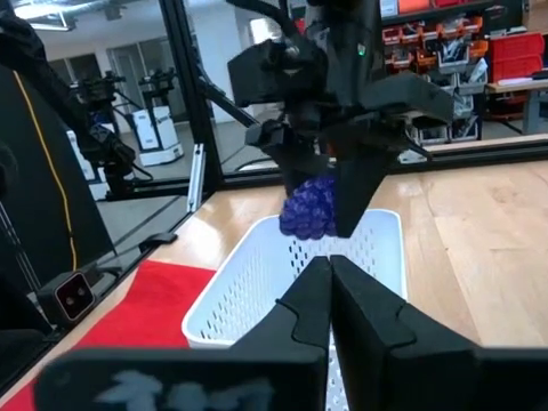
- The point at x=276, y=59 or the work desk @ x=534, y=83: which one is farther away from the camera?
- The work desk @ x=534, y=83
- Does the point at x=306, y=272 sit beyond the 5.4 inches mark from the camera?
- No
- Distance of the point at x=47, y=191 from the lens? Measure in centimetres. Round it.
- 229 centimetres
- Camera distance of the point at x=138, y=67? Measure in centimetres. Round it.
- 433 centimetres
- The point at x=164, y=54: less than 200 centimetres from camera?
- No
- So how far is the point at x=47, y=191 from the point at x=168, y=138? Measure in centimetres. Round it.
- 170 centimetres
